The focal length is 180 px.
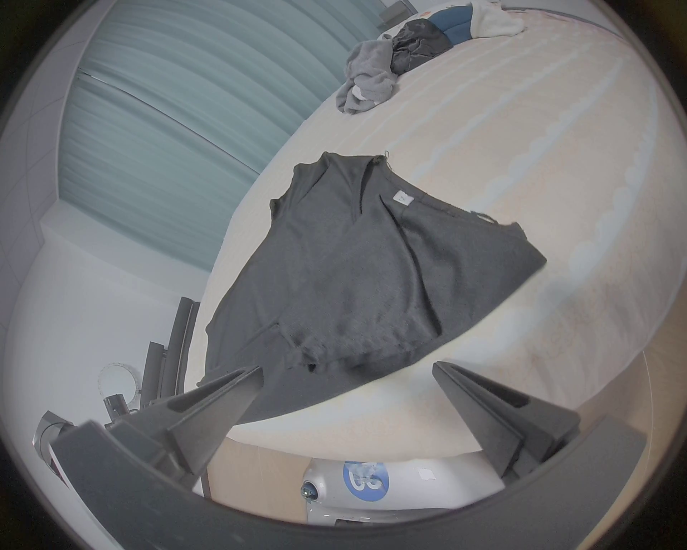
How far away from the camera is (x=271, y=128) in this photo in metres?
1.14

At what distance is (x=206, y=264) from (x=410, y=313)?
9.534ft

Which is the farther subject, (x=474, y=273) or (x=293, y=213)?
(x=293, y=213)

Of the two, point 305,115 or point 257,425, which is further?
point 305,115

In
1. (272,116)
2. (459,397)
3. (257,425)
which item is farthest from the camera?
(272,116)

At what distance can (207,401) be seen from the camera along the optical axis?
0.05 metres

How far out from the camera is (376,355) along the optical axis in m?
0.12

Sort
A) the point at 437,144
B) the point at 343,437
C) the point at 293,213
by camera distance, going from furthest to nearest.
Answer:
the point at 293,213
the point at 437,144
the point at 343,437

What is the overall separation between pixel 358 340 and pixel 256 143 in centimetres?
169.7

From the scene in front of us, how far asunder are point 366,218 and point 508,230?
12.1 centimetres

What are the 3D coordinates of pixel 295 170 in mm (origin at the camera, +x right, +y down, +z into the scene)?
(-113, -245, 392)

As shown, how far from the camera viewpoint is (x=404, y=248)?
134 mm

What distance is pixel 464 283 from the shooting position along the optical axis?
0.314 ft

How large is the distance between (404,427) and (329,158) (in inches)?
14.09

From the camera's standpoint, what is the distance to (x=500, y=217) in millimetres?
97

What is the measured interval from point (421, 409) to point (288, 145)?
1.09 metres

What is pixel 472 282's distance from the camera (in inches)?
3.66

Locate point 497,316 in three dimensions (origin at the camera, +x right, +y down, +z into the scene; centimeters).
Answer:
(8.4, 2.2, 8.2)

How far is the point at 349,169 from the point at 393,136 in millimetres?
79

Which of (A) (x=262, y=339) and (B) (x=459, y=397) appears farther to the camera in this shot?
(A) (x=262, y=339)

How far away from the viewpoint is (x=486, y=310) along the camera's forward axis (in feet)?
0.28

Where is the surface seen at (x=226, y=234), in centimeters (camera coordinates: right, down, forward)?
(-78.2, -27.2, 109.7)

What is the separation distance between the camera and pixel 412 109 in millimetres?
207
